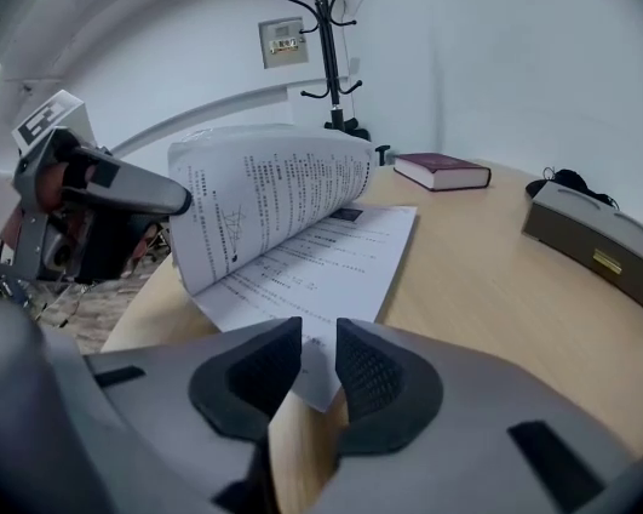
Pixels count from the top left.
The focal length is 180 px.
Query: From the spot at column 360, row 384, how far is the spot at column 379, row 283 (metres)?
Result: 0.083 m
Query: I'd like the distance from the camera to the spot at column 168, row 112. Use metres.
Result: 1.253 m
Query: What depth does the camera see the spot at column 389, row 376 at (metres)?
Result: 0.068 m
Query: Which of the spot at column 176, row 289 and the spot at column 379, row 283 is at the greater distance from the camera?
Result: the spot at column 176, row 289
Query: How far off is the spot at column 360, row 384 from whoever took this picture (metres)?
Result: 0.088 m
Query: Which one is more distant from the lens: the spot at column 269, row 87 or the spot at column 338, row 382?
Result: the spot at column 269, row 87
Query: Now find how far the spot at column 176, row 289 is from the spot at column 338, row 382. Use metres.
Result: 0.203 m
